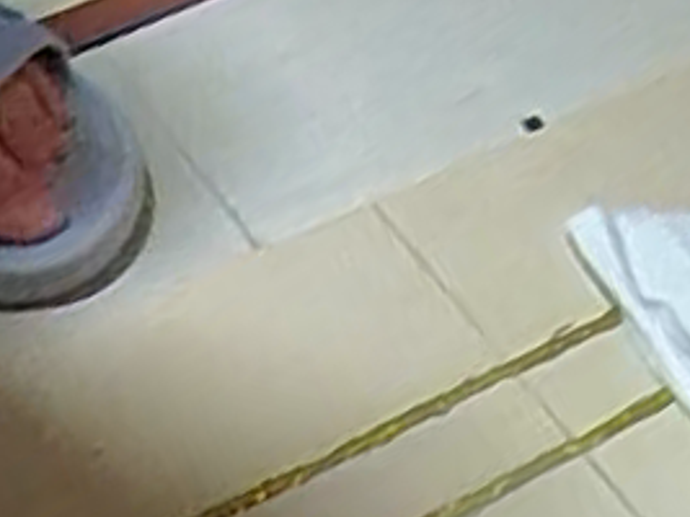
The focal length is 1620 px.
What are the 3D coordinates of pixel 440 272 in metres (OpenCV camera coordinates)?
(0.030, 0.005, 0.511)

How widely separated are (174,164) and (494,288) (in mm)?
123

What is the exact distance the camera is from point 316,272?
1.762ft

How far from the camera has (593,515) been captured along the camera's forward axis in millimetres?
461

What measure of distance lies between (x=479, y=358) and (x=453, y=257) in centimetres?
5.1

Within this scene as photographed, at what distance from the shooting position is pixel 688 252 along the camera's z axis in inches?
20.27

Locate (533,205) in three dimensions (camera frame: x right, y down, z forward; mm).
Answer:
(65, -18, 554)

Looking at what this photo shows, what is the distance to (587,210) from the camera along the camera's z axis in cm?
52.7

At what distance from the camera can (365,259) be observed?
52.4cm

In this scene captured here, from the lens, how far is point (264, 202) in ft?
1.790

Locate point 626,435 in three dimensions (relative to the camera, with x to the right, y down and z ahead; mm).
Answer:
(83, 52, 472)

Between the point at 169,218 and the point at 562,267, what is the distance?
0.131 metres

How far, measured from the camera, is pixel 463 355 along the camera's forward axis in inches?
19.07

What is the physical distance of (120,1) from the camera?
625mm

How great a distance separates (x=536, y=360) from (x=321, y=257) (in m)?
0.087

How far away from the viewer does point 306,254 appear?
1.782 feet

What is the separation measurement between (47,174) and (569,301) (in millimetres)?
171

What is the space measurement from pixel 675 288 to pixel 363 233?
0.103 metres
